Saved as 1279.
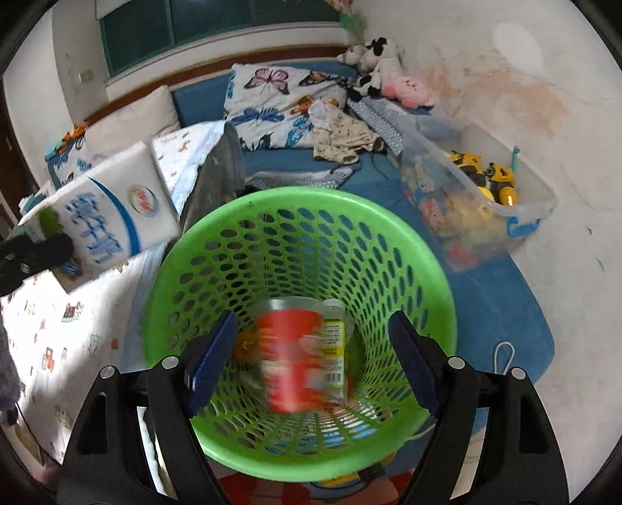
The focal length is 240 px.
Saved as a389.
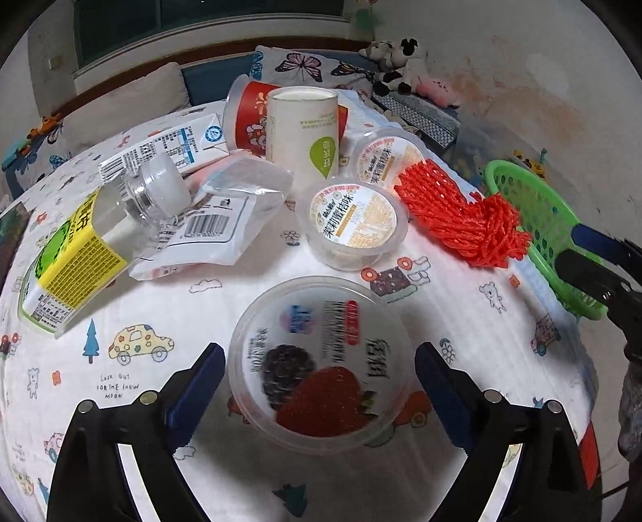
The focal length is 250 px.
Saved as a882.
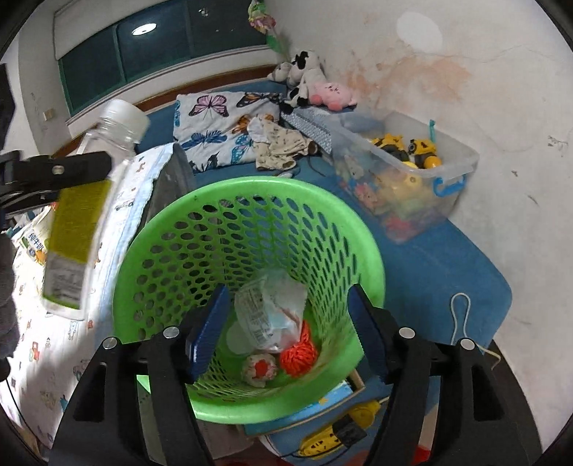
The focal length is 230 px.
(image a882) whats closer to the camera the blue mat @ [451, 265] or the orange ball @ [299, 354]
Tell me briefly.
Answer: The orange ball, I think.
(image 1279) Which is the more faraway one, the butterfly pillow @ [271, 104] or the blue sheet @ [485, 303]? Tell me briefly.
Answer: That's the butterfly pillow.
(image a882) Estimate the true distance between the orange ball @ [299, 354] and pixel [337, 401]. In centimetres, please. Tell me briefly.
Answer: 11.0 cm or so.
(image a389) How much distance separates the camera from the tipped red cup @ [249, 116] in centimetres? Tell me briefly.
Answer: Approximately 19.9 cm.
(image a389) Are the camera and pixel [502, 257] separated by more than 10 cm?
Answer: yes
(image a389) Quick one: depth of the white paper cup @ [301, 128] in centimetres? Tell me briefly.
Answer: Depth: 15.8 cm.
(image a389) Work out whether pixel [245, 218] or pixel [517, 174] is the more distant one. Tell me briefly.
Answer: Pixel [517, 174] is the farther one.
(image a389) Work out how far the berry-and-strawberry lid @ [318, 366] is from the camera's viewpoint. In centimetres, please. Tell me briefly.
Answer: Roughly 10.6 cm from the viewpoint.
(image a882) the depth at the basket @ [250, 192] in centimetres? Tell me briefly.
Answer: Around 28.9 cm.
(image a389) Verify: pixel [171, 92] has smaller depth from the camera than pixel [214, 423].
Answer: no
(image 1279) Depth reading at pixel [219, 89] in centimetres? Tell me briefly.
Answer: About 94.3 cm from the camera.
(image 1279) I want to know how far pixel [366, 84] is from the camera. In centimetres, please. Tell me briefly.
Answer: Roughly 89.8 cm from the viewpoint.
